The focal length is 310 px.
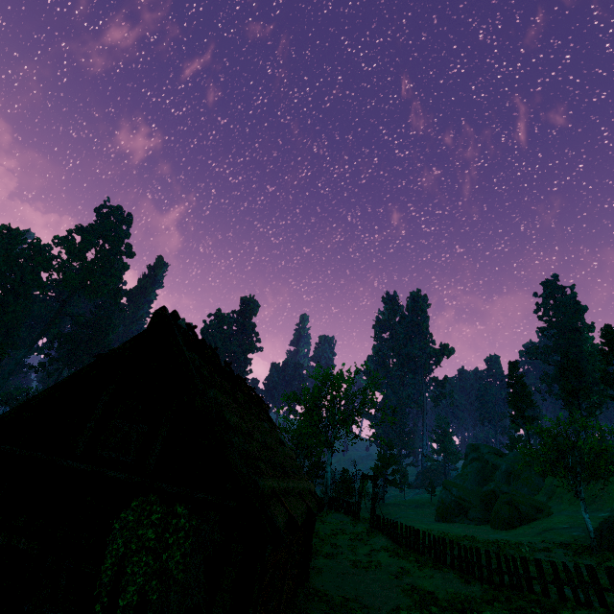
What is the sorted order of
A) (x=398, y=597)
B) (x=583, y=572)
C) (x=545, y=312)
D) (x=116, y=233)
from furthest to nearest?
(x=116, y=233) > (x=545, y=312) > (x=583, y=572) > (x=398, y=597)

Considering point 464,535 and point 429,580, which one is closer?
point 429,580

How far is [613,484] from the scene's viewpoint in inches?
1351

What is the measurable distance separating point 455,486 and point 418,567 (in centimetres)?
3233

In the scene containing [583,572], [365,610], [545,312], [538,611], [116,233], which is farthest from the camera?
[116,233]

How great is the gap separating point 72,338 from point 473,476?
8381cm

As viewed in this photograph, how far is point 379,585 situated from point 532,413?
85456mm

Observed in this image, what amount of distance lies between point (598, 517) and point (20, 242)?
349 ft

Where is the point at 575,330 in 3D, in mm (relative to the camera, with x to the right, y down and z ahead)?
(59012, 5173, 67562)

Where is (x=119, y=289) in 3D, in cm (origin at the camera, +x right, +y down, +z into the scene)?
(-4456, -422, 7294)

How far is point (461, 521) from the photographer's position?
39.2 m

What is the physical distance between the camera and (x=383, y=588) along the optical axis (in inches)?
586

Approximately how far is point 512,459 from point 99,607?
197 feet

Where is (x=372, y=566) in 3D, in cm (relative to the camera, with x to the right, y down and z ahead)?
(360, 1421, 1681)

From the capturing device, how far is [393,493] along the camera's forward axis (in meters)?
79.2

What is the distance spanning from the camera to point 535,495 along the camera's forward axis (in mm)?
41688

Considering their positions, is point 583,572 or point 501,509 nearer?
point 583,572

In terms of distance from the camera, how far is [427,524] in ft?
120

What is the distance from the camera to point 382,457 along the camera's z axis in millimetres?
60406

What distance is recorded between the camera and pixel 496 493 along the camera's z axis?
39406mm

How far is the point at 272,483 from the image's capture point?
8133 mm

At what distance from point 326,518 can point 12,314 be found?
78.2 m

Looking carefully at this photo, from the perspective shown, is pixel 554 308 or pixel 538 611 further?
pixel 554 308
